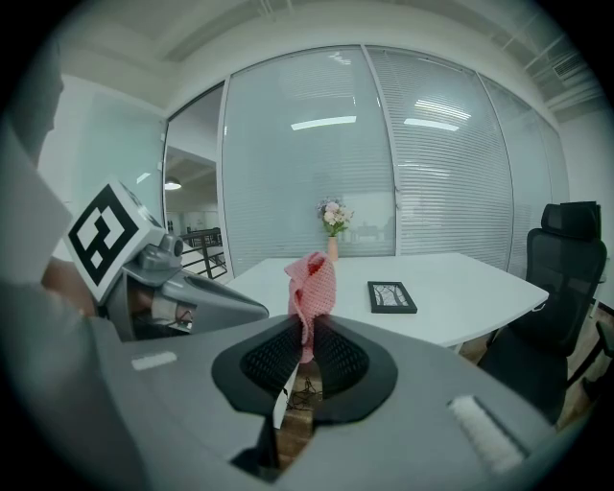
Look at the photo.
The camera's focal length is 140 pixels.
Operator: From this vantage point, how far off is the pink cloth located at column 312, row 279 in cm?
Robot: 11.0
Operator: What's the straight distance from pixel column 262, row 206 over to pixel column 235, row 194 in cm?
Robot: 22.2
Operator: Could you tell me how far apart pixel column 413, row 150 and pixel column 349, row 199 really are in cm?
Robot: 48.1
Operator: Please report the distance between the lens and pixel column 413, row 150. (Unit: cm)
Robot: 61.9
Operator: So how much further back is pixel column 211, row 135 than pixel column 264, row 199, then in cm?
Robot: 86.5
